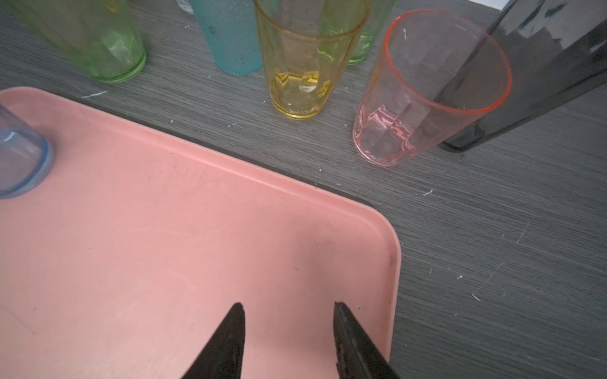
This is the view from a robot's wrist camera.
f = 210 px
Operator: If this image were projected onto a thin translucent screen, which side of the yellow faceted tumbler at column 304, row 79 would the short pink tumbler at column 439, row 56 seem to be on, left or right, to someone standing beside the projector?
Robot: right
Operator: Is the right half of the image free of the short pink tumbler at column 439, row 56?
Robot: no
